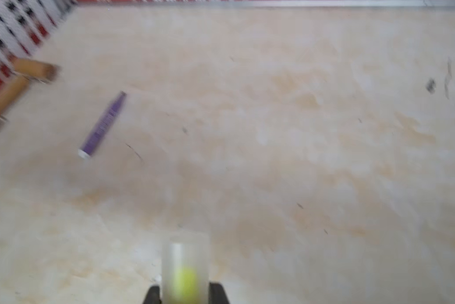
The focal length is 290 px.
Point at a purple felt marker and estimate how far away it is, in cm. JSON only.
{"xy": [108, 117], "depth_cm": 47.4}
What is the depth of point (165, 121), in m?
0.448
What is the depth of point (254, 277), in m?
0.298
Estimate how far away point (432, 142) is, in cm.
32.9
